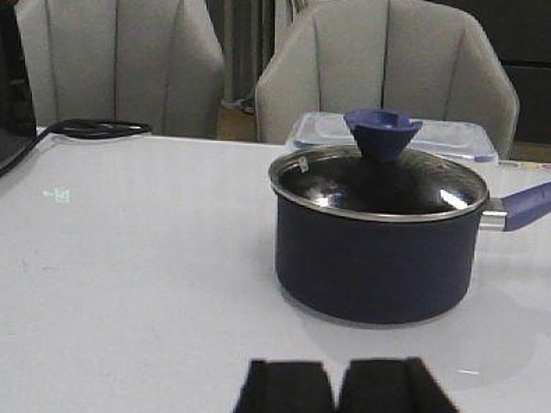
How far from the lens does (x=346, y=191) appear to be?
1.642 ft

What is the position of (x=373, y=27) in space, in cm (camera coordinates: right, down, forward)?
(19.7, -36.1, 138.6)

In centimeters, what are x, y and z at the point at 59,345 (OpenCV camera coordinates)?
(-14.5, 9.4, 47.4)

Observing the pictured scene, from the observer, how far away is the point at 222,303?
53.1 cm

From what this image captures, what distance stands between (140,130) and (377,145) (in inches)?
20.79

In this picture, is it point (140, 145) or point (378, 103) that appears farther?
point (378, 103)

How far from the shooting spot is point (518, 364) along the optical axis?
1.520 ft

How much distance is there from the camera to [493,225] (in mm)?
532

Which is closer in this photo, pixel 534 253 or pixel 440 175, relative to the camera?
pixel 440 175

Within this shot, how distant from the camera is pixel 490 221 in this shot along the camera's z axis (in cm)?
52.9

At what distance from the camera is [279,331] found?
0.496 metres

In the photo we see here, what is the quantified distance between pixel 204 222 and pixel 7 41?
0.316m

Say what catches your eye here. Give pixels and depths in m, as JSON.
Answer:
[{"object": "dark lidded pot", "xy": [380, 235], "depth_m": 0.469}]

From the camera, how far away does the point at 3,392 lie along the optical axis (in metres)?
0.424

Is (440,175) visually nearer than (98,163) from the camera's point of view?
Yes

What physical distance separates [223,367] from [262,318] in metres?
0.069

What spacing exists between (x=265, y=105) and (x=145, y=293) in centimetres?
79.4

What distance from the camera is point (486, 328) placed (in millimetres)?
508
